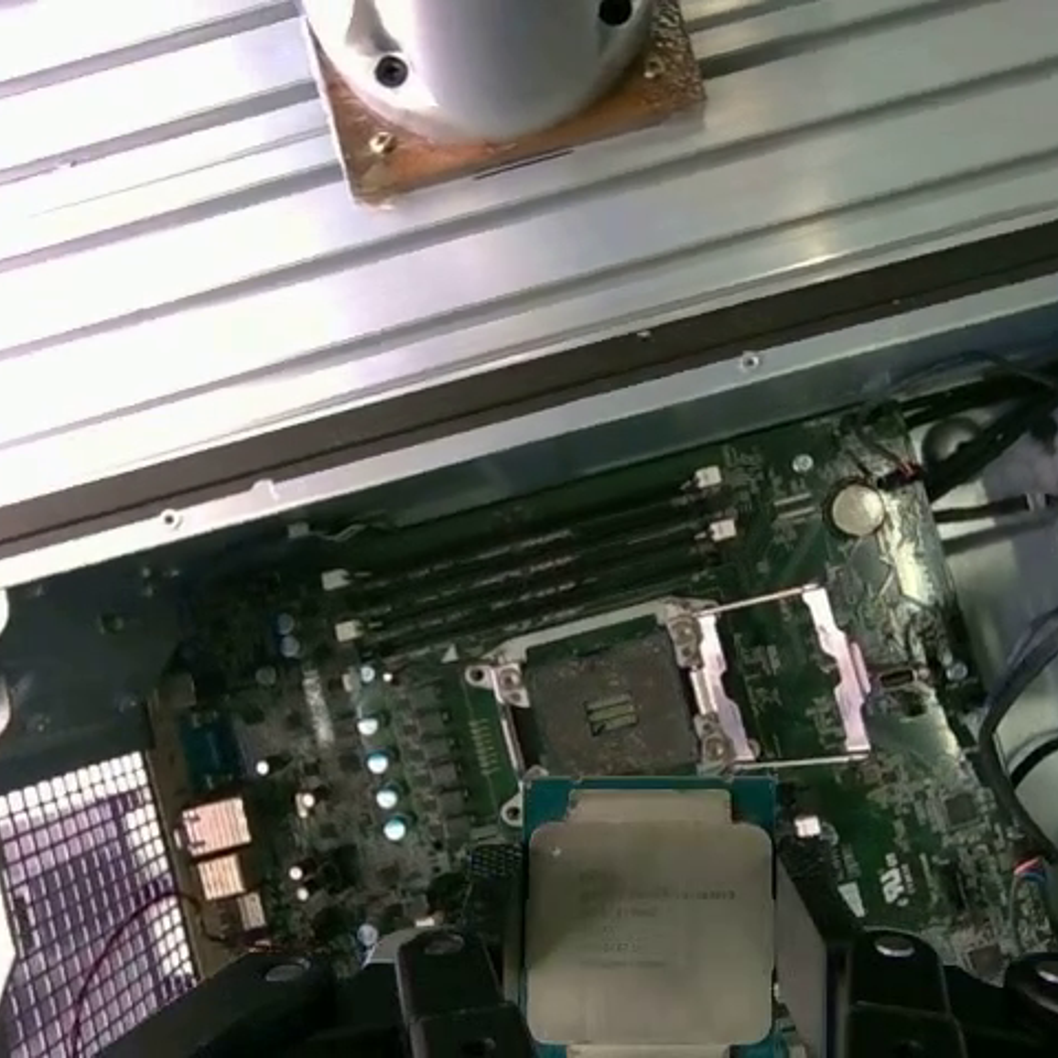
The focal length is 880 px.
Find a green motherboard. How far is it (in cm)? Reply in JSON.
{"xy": [721, 607], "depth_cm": 34.2}
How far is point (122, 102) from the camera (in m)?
0.384
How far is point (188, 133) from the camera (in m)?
0.383
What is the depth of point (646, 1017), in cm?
14.9
